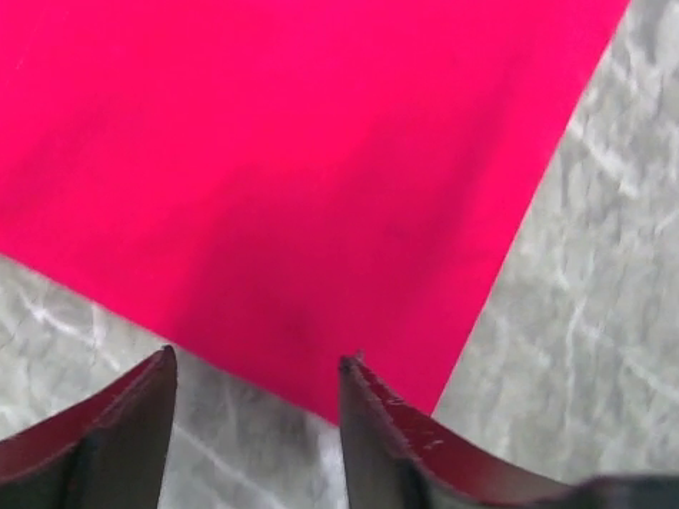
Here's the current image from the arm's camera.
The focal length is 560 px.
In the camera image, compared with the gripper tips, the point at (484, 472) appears lower.
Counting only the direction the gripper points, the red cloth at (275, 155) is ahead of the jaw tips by 8.1 centimeters.
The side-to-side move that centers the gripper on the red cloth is 0.4 centimeters right.
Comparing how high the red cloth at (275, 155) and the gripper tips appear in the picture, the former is higher.
